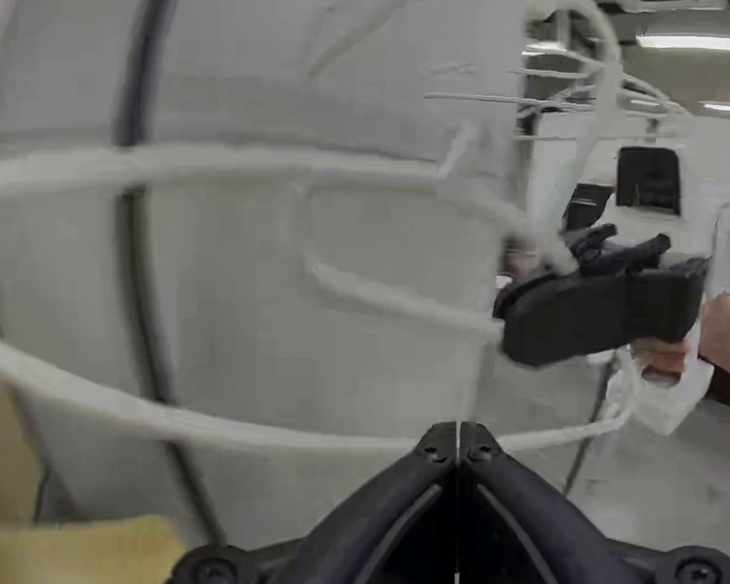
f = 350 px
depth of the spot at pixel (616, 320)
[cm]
12.6 cm.

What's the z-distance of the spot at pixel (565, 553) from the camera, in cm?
4.7 cm.

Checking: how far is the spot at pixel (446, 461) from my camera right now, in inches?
3.3 in.

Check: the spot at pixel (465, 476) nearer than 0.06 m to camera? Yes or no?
No.

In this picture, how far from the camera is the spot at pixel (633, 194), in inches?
5.7 in.

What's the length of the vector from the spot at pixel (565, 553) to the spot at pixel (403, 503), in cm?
3.7 cm.

